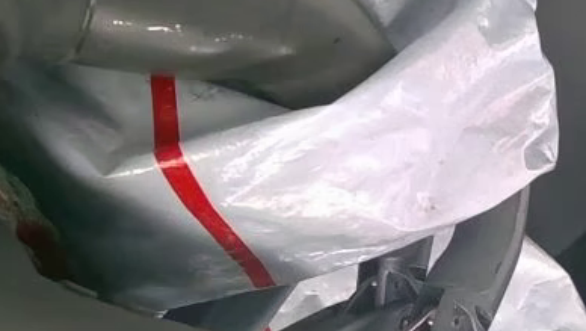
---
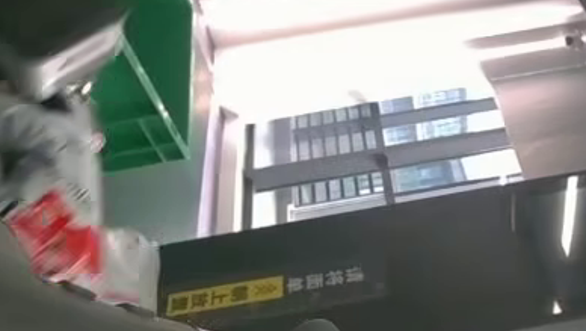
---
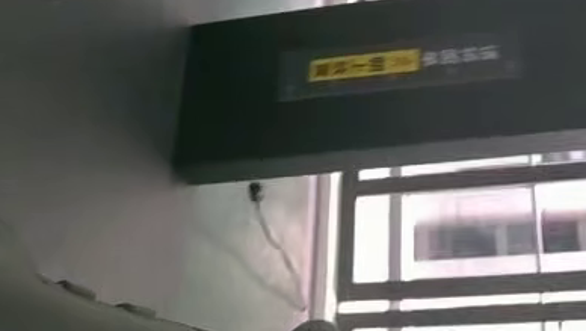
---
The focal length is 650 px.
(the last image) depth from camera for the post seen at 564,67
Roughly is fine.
I'd estimate 0.49 meters.
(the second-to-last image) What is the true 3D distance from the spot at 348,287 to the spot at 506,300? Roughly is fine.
Around 0.13 meters, point to point.
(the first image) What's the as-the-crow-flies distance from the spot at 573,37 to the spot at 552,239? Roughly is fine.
It's about 0.11 meters.
